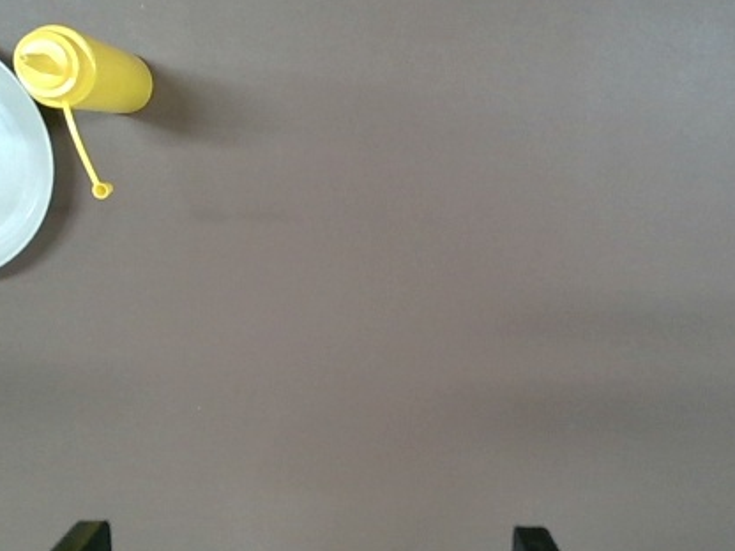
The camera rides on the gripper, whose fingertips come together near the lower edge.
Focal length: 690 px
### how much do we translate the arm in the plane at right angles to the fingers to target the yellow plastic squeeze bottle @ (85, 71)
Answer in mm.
155 millimeters left / 164 millimeters up.

